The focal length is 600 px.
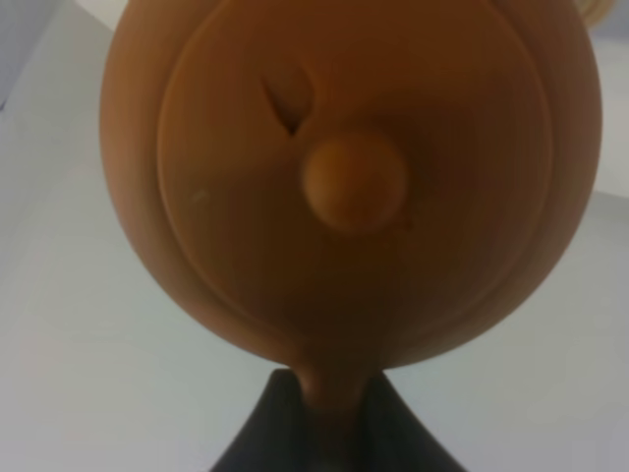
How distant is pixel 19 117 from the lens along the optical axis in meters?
0.432

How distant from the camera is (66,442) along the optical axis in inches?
17.21

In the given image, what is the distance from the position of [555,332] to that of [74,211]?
1.060ft

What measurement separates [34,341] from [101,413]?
73 millimetres

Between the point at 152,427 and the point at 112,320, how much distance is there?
7.9 cm

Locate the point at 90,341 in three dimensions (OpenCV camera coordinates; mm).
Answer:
(-157, 76, 425)

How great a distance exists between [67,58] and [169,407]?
0.825 ft

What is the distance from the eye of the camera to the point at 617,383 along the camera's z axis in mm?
347

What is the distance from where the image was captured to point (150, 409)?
418 millimetres

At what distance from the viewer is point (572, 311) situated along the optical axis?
35.3 centimetres

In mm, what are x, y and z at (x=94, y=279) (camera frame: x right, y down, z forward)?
(-152, 32, 418)

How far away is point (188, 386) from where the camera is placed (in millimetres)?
411

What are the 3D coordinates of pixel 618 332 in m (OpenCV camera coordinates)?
(0.173, 0.056, 0.343)

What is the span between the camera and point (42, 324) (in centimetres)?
43.7

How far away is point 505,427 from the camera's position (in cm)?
38.1

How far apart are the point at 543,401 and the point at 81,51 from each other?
1.244 feet

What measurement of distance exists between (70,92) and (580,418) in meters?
0.387

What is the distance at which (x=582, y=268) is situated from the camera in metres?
0.348
